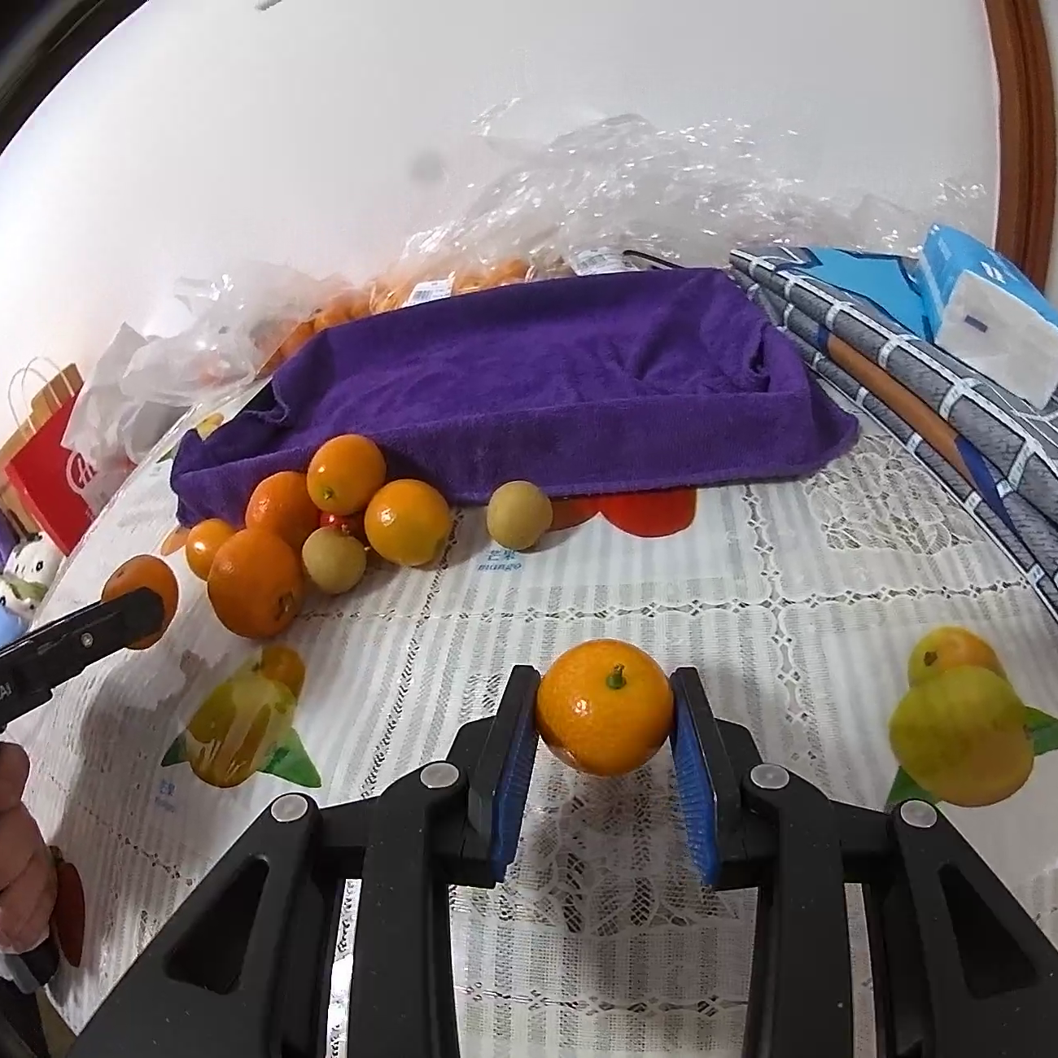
Operator: State whether the small orange at (605, 696) lies to the right or left of the smaller orange at (208, 534) as seen in the image.
Robot: right
Operator: relative to the camera, is the small orange at (605, 696) farther or closer than the smaller orange at (208, 534)?
Robot: closer
Operator: Along the camera's axes, how far is it from the purple towel at (633, 380) to the smaller orange at (208, 534) in each of left/right, up/down and forward/back? (Unit: millimeters)
Robot: left by 204, down by 82, back by 68
